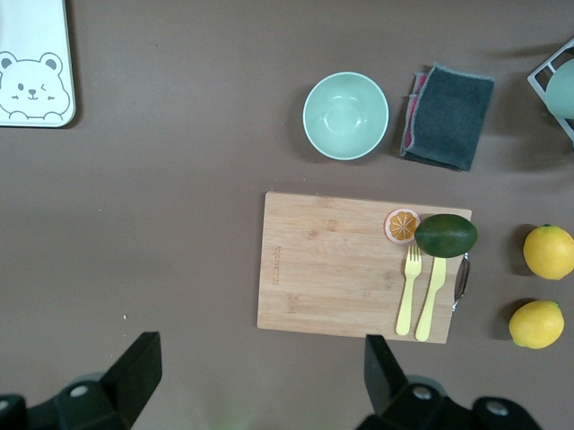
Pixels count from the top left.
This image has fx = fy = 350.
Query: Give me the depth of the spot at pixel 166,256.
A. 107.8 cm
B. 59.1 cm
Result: B
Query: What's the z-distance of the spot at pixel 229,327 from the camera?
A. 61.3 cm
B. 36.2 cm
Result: A
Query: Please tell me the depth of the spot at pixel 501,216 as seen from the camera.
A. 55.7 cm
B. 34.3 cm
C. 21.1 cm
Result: A
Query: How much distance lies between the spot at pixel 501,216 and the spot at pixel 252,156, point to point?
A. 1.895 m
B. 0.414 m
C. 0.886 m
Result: B
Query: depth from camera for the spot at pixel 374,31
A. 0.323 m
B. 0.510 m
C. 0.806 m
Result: B
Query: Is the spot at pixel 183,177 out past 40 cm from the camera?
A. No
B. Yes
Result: B
